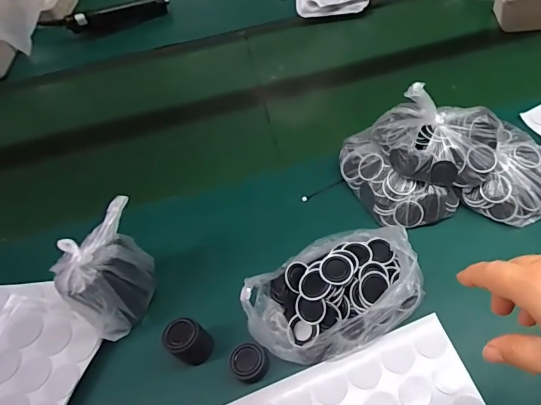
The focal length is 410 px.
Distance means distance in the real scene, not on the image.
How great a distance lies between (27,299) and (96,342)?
13.1 centimetres

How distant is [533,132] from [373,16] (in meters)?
0.47

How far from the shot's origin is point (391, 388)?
420 millimetres

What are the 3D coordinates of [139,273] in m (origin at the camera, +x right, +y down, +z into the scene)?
(-0.142, 0.082, 0.504)

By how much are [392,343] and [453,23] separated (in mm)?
753

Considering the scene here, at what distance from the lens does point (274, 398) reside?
441 millimetres

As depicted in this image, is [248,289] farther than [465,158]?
No

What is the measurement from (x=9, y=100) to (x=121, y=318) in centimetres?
60.8

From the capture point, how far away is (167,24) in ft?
3.34

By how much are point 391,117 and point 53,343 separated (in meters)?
0.50

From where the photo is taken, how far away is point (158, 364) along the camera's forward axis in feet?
1.65

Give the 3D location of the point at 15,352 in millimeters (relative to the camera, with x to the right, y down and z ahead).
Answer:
(-291, 179, 548)

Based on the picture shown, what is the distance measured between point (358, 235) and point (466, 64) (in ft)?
1.49

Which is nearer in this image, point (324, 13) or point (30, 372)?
point (30, 372)

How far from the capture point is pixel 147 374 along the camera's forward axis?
0.50m

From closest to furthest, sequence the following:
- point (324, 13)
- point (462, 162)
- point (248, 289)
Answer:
point (248, 289) → point (462, 162) → point (324, 13)

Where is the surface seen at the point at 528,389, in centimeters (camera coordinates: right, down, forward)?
(28.5, 20.8, 39.6)

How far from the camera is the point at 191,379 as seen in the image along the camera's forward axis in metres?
0.48

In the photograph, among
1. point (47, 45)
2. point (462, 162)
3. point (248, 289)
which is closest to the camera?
point (248, 289)

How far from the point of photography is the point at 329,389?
1.425 ft

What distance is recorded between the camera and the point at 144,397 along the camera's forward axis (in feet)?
1.60

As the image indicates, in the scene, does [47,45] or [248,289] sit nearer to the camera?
[248,289]

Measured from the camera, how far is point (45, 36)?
947 millimetres
